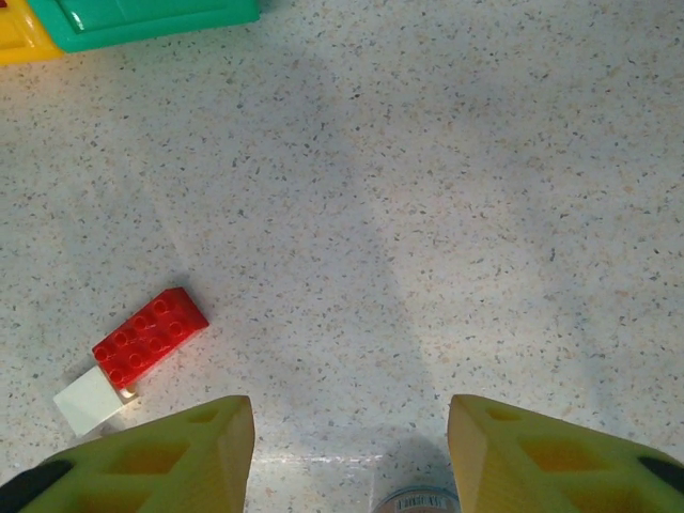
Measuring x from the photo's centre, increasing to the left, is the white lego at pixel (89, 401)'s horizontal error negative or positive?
positive

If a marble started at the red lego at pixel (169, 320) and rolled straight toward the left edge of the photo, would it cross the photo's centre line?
no

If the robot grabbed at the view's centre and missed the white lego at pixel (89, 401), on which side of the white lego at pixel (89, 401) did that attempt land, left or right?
right

